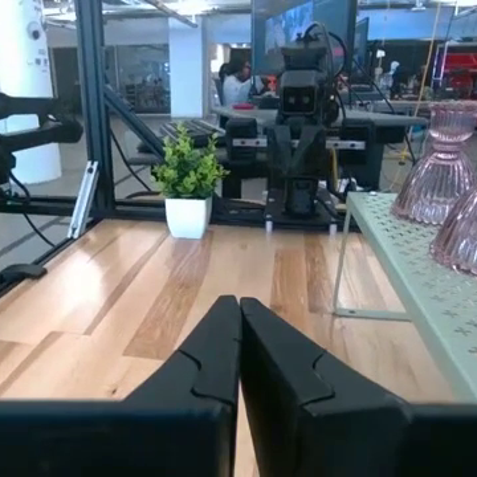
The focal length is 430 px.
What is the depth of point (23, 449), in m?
0.04
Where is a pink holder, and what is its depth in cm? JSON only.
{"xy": [440, 179], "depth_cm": 33.6}
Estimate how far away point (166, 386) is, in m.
0.06
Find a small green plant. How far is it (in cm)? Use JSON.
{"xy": [187, 176], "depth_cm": 65.7}
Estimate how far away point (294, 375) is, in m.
0.07
